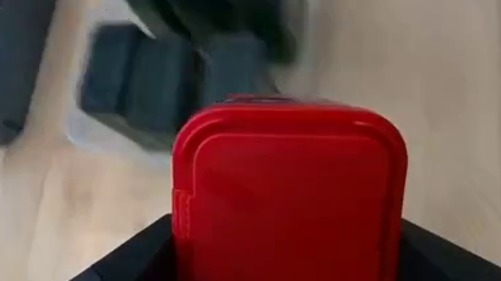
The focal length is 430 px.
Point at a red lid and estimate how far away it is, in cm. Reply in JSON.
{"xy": [289, 169], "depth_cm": 8.0}
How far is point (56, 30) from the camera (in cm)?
37.8
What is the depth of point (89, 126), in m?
0.344
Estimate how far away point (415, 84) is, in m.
0.287
